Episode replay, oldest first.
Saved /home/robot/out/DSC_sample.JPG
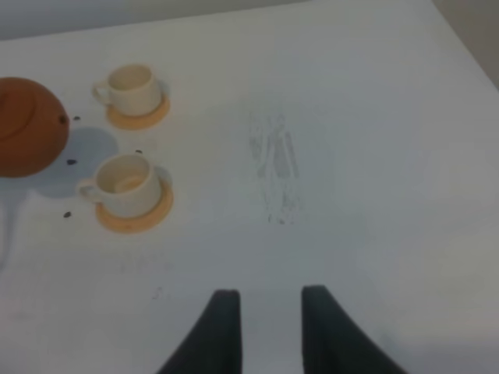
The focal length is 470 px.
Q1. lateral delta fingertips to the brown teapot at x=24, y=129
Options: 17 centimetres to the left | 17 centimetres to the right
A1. 17 centimetres to the left

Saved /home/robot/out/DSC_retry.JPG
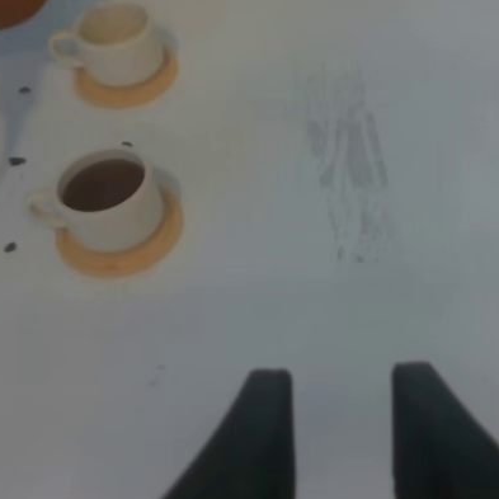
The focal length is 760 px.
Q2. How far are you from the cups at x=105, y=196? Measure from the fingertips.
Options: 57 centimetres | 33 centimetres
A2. 33 centimetres

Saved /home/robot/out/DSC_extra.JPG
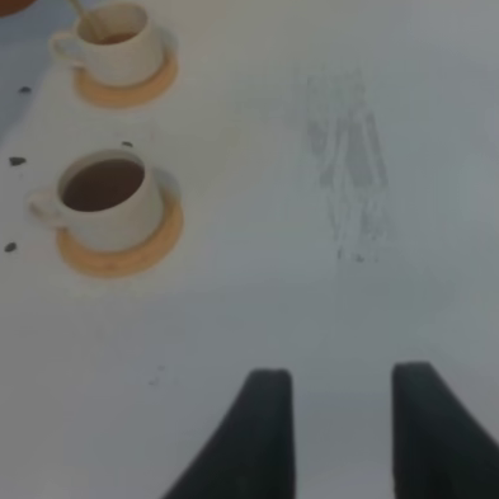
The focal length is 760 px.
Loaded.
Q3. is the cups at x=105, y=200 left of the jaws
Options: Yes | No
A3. Yes

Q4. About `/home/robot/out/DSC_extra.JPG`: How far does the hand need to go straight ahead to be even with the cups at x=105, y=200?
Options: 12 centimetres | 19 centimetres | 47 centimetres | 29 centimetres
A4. 29 centimetres

